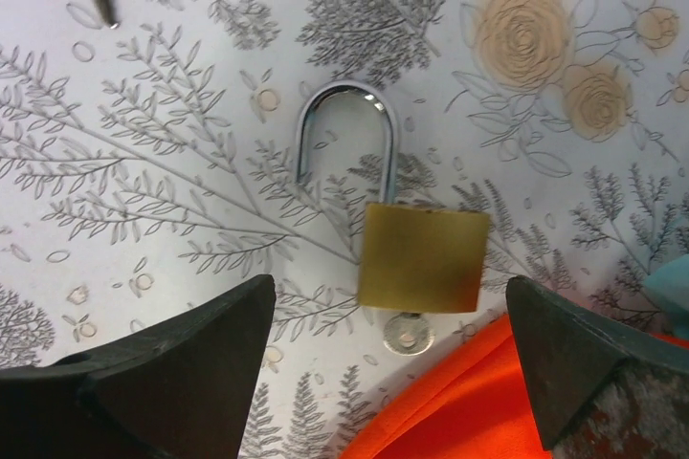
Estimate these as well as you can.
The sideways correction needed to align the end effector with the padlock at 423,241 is 0.012 m to the right.
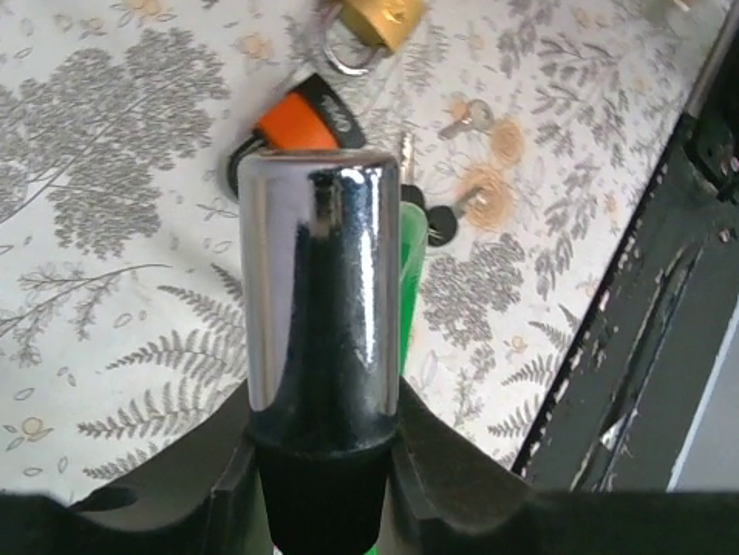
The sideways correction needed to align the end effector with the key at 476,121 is 0.087 m to the right.
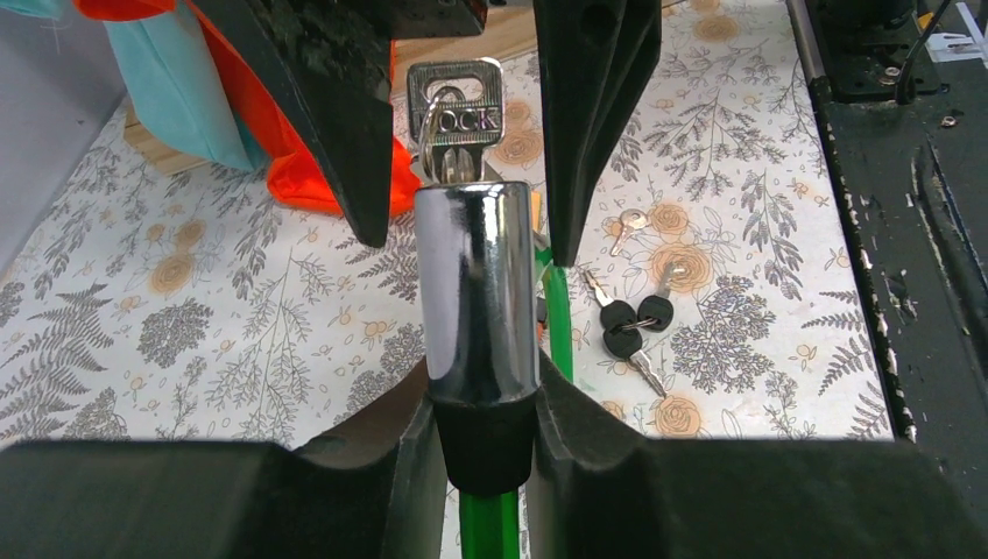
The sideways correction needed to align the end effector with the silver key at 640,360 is 0.093 m to the right.
